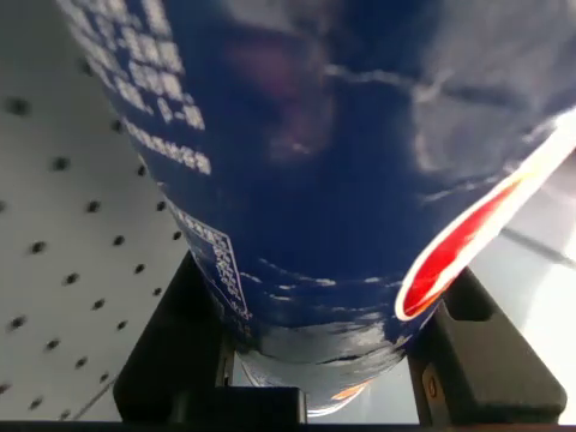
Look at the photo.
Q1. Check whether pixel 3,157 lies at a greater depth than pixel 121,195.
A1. No

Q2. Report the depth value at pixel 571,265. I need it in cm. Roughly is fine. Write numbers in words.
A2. Thirty-one centimetres

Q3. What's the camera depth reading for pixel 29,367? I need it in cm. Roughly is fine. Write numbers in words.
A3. Sixteen centimetres

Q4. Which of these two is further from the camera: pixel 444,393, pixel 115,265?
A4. Pixel 115,265

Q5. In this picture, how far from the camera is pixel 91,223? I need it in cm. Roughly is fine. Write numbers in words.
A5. Fifteen centimetres

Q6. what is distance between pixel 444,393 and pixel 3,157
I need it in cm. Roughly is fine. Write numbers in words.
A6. Thirteen centimetres

